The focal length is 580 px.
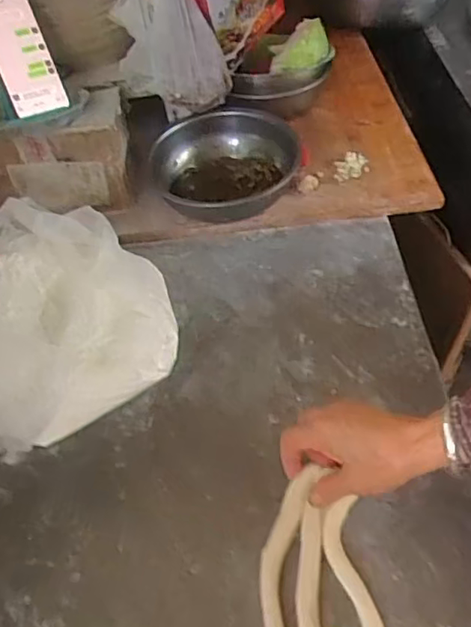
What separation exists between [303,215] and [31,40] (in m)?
0.440

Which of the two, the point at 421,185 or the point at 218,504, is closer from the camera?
the point at 218,504

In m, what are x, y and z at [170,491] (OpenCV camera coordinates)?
(-0.065, 0.176, 0.589)

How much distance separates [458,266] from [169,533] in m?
0.784

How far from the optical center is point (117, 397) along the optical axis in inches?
25.83

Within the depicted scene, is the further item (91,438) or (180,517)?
(91,438)

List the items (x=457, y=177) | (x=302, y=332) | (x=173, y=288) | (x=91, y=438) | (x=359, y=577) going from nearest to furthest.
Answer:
(x=359, y=577), (x=91, y=438), (x=302, y=332), (x=173, y=288), (x=457, y=177)

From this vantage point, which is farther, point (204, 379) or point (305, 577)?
point (204, 379)

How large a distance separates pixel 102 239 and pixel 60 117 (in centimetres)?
16.7

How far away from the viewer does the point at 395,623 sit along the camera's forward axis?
0.490m

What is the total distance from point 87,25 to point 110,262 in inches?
13.63

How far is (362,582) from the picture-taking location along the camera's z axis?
1.660ft

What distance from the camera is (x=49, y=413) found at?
629 millimetres

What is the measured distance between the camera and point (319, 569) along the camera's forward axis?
1.724ft

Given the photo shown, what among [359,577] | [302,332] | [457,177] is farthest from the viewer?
[457,177]

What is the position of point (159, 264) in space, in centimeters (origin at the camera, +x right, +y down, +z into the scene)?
(-10.5, -6.9, 81.5)

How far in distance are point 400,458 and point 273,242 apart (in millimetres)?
426

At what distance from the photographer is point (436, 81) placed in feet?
3.945

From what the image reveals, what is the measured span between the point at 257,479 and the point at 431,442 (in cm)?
19.8

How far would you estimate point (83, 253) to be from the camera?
0.753 m

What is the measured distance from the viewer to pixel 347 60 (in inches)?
44.26

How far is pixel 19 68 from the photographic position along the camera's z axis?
76.9 centimetres

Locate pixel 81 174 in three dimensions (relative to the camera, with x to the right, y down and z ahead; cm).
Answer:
(-21.7, -19.7, 82.4)
